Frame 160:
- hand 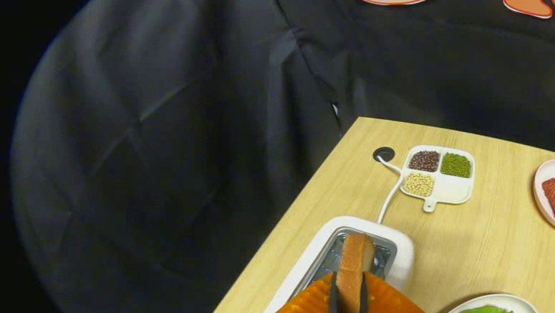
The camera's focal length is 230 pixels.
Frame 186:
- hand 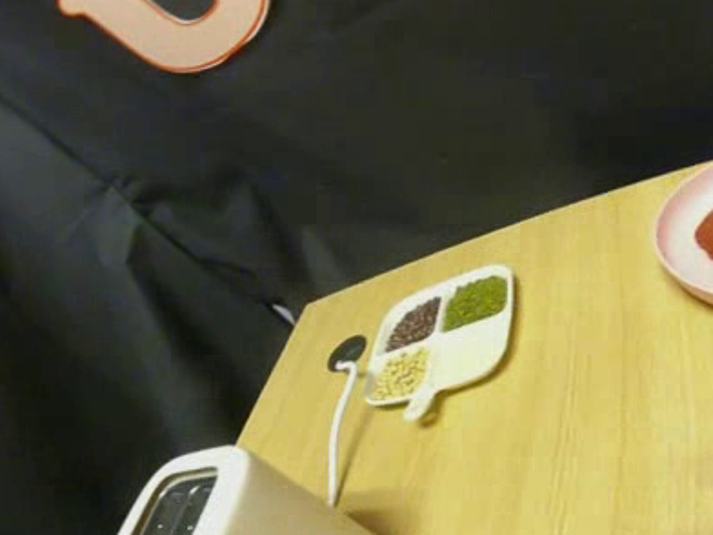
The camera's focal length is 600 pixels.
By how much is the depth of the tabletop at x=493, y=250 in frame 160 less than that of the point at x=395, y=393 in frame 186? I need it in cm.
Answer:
28.5
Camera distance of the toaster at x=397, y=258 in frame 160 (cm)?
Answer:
19.8
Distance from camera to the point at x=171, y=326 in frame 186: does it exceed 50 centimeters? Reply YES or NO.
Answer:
YES.
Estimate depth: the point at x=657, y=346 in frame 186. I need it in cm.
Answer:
38.6
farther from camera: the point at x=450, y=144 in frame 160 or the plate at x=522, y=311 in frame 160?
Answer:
point at x=450, y=144 in frame 160
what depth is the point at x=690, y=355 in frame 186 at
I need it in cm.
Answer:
35.9
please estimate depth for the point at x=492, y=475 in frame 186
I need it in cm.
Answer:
38.5
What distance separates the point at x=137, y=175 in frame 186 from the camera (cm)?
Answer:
106.8
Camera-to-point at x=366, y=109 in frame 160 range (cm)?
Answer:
90.7
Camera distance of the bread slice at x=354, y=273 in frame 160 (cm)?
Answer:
12.1
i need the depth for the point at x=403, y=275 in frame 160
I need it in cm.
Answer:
18.3
